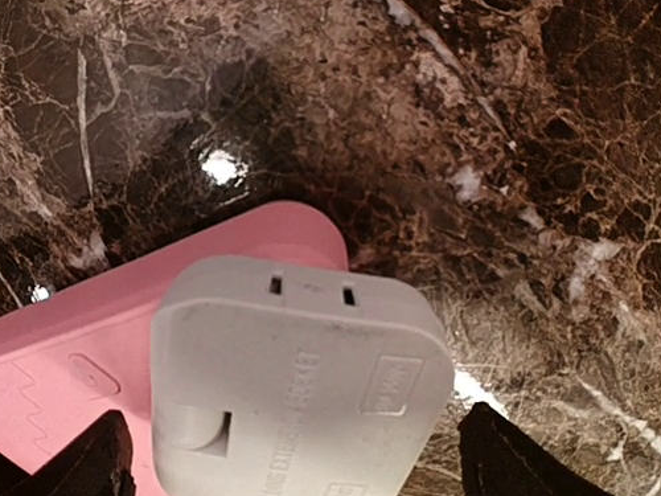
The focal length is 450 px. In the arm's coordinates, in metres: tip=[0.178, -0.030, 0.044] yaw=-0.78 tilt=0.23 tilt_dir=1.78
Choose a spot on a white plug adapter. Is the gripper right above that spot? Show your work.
White plug adapter: pixel (303, 378)
Going straight down, the gripper lands at: (298, 435)
Gap right in the image ≈ 0.004 m
Gap up in the image ≈ 0.029 m
Image right, in the arm's axes = (cos(yaw), sin(yaw)) = (cos(-0.78), sin(-0.78)) = (0.711, -0.703)
Image up, in the arm's axes = (-sin(yaw), cos(yaw)) = (0.703, 0.711)
Move = gap right * image right + gap up * image up = 0.004 * (0.711, -0.703) + 0.029 * (0.703, 0.711) = (0.023, 0.018) m
Goal = tip + move = (0.178, -0.030) + (0.023, 0.018) = (0.201, -0.012) m
Length of the move = sqrt(0.023^2 + 0.018^2) = 0.029 m
Lined up (within 0.02 m)? 0.029 >= 0.02, so no
